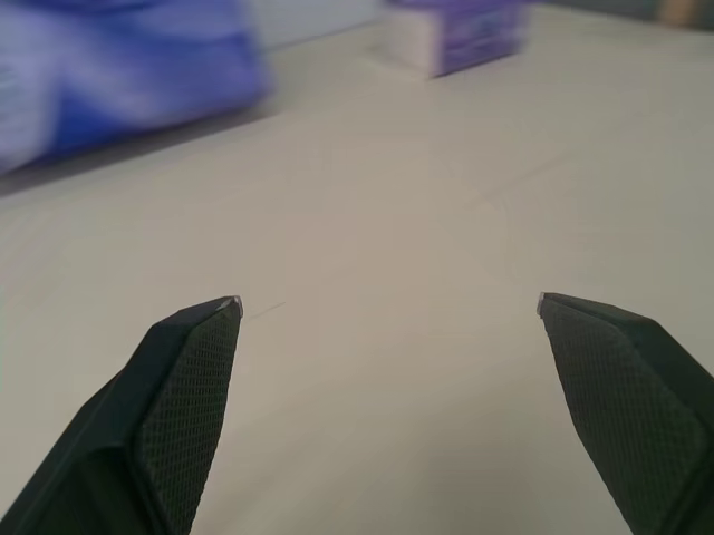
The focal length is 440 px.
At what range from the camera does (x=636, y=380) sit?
0.068 meters

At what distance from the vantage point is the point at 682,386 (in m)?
0.062

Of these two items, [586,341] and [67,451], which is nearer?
[67,451]

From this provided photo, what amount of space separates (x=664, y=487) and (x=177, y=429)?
72 millimetres

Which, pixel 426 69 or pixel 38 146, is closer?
pixel 38 146

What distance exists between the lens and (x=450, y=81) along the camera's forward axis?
1.428 ft

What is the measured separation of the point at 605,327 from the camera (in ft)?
0.250

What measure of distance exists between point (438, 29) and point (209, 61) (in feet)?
0.737

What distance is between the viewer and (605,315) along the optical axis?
7.8 centimetres

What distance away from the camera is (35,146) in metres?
0.304

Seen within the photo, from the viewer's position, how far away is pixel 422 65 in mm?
445

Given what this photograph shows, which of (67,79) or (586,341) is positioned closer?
(586,341)

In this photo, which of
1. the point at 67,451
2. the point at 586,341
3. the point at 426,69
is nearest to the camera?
the point at 67,451

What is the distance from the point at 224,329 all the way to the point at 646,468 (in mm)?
78

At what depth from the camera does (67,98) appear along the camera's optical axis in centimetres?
29.7

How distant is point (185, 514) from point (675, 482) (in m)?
0.073

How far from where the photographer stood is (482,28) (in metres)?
0.452

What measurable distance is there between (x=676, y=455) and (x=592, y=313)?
0.027 meters

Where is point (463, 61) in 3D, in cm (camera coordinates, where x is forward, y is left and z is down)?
(45.6, -11.0, -21.6)

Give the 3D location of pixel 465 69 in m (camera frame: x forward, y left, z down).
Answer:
(0.462, -0.114, -0.210)

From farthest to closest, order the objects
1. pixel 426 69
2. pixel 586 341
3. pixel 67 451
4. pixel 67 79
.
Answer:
pixel 426 69, pixel 67 79, pixel 586 341, pixel 67 451

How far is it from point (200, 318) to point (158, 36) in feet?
1.049

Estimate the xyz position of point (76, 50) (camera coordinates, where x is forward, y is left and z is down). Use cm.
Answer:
(29.5, 19.2, -14.8)
